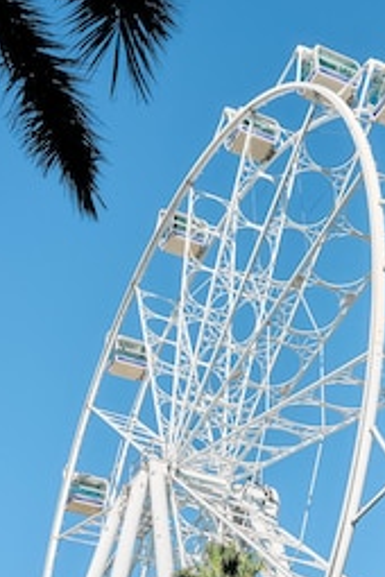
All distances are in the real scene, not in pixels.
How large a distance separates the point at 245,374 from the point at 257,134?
8.02 metres

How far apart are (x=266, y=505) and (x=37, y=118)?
22321 mm

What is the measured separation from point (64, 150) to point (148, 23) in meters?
1.75

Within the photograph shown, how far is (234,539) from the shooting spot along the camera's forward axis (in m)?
29.3

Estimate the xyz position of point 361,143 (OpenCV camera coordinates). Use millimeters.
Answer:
(3899, -3339, 25957)

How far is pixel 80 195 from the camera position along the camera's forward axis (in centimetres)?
892

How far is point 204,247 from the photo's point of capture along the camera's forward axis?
3630cm

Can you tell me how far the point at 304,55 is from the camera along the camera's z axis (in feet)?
110

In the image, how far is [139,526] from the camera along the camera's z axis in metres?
30.7

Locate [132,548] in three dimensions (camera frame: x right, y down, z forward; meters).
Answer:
(-1.60, 6.99, 30.18)

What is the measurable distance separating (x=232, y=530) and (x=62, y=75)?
69.9 feet

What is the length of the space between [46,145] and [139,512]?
900 inches

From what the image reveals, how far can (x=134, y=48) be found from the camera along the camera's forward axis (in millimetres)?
7229

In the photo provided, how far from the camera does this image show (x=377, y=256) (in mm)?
24249

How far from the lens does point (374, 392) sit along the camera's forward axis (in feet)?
73.8

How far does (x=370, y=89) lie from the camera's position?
101 feet

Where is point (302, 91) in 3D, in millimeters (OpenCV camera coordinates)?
(2964, -5281, 30399)
